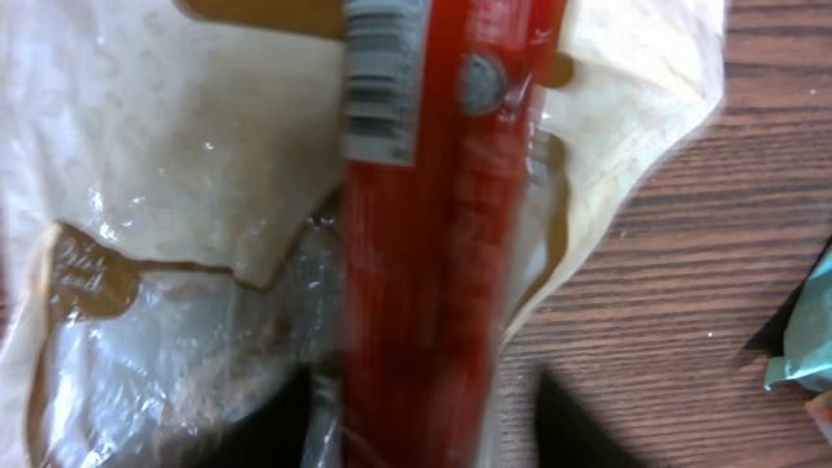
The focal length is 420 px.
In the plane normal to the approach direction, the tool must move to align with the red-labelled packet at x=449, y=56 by 0.01 m right and 0.07 m up.
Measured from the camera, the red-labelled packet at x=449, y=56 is 0.07 m away.
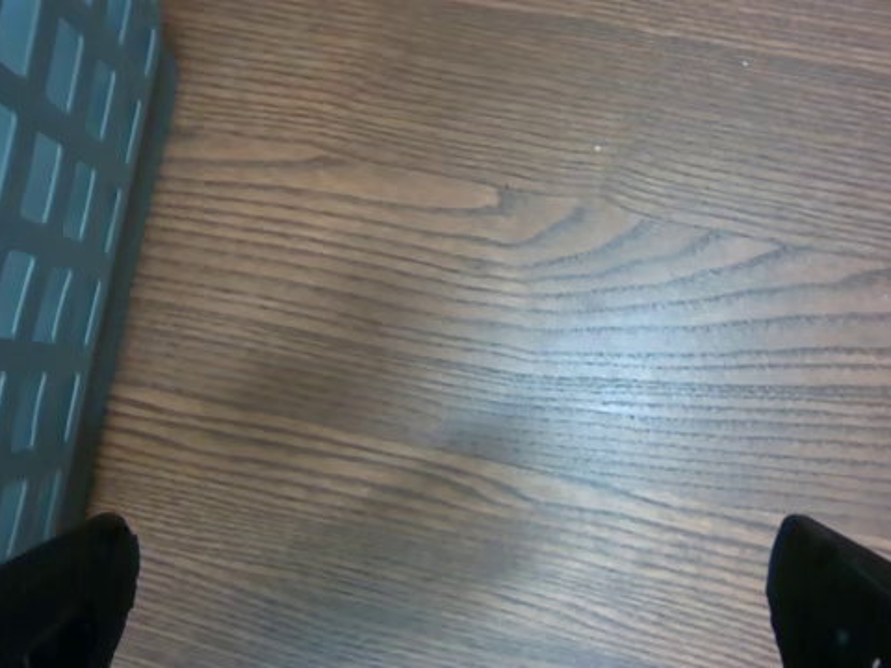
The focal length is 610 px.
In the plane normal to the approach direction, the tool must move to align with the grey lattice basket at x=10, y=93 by 0.12 m left and 0.06 m up.
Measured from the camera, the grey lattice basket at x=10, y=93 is 0.16 m away.
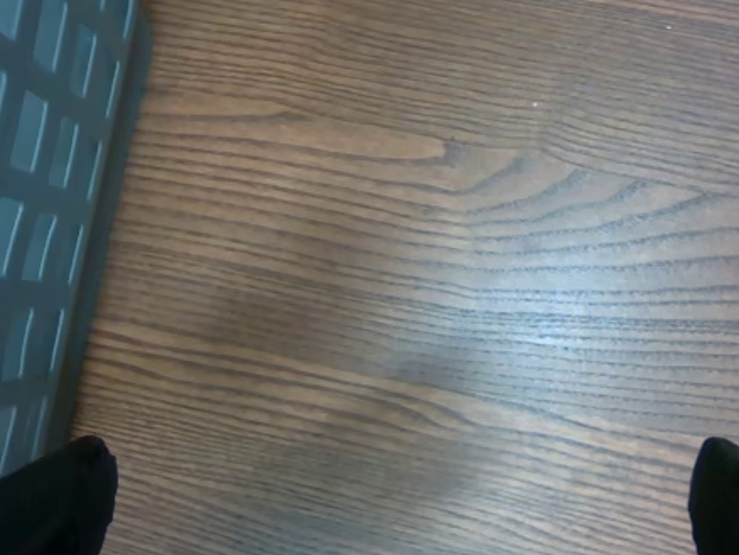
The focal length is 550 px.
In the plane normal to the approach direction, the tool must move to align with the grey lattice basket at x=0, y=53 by 0.12 m left and 0.06 m up.
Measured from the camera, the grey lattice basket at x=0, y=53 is 0.16 m away.
